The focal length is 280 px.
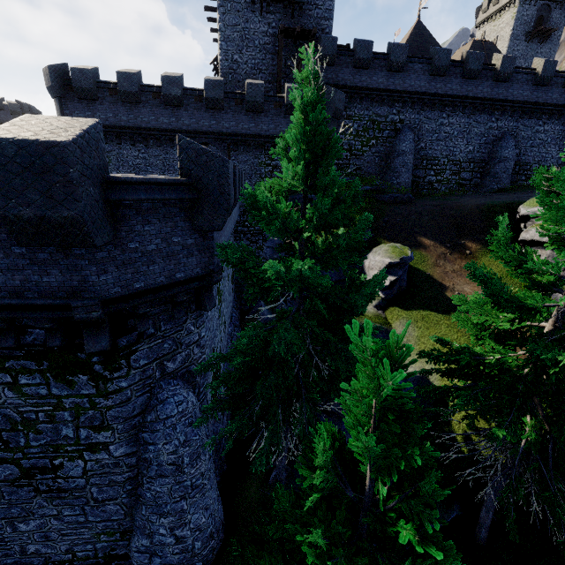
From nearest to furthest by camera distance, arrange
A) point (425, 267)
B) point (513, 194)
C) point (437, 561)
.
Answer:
point (437, 561)
point (425, 267)
point (513, 194)

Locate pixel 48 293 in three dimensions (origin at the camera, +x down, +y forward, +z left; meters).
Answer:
(0.23, 5.97, 4.96)

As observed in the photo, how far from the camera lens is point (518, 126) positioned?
27.3 m

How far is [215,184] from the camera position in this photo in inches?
282

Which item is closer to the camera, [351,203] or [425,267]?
[351,203]

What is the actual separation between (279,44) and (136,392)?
27.8m

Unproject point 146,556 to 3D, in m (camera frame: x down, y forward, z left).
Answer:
(8.83, 9.10, 4.39)

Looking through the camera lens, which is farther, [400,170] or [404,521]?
[400,170]

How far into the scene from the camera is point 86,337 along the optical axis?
21.1ft

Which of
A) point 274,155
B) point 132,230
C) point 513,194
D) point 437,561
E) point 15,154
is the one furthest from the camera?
point 513,194

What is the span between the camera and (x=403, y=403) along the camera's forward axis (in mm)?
2988

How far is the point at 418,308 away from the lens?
14.0 metres

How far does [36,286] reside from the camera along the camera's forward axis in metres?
5.90

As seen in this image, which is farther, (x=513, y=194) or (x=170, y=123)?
(x=513, y=194)

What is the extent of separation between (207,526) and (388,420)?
32.3 feet

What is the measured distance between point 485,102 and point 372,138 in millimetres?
10726

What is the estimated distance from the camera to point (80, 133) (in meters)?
4.83

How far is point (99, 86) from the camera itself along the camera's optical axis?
2027 cm

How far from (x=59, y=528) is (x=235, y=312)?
16.0 meters

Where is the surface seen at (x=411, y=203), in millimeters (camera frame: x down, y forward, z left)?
(-6398, 22875, -10472)

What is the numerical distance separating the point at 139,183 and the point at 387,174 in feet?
85.0

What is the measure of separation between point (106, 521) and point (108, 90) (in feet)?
83.3

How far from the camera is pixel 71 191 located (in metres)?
4.73
